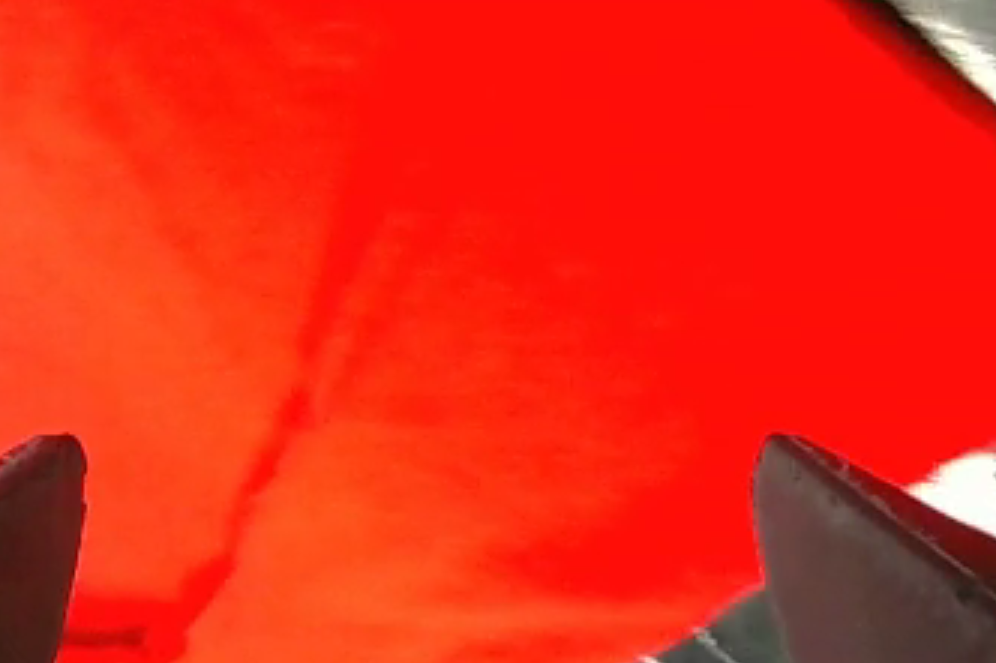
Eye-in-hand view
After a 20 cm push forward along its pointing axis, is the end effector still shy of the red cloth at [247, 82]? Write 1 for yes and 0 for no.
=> 0
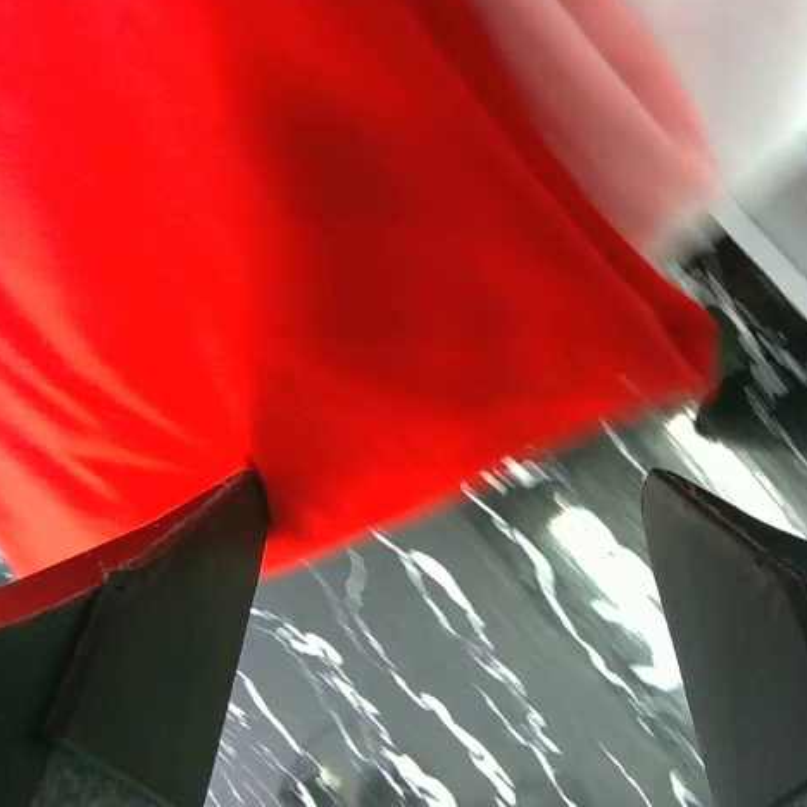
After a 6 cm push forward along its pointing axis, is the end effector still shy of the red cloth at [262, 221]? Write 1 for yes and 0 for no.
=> 0
